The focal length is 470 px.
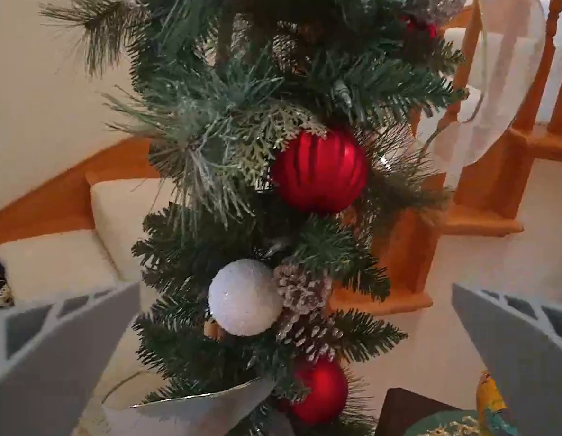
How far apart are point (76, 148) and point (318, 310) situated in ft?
5.21

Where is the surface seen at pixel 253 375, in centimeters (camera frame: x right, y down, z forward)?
(-2.8, 16.0, 47.4)

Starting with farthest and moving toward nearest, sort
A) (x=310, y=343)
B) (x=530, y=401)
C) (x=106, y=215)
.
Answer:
(x=106, y=215) > (x=310, y=343) > (x=530, y=401)

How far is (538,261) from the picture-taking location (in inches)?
40.42

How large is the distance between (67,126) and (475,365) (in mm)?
1561

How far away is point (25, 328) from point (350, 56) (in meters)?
0.32

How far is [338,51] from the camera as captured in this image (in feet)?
1.11

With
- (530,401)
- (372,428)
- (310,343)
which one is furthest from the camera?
(372,428)

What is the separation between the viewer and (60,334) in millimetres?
82

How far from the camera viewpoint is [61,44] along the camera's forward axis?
151.7 cm

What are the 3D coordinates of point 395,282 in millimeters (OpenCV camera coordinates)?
(261, 150, 1059)

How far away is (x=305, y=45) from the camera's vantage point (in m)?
0.36

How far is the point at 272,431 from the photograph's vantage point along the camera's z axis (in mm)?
566

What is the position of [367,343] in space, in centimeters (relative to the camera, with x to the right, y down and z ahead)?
(9.9, 14.6, 53.8)

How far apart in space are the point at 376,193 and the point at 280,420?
1.073 feet

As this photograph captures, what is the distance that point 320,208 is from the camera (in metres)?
0.36

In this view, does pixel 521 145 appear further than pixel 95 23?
Yes

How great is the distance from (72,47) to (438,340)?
1493mm

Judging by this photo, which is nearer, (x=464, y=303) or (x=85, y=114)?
(x=464, y=303)

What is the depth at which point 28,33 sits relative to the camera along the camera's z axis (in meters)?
1.44

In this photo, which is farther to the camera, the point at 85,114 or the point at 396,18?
the point at 85,114

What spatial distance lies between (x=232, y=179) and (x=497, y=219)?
0.83 metres

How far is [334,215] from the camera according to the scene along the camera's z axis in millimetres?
363
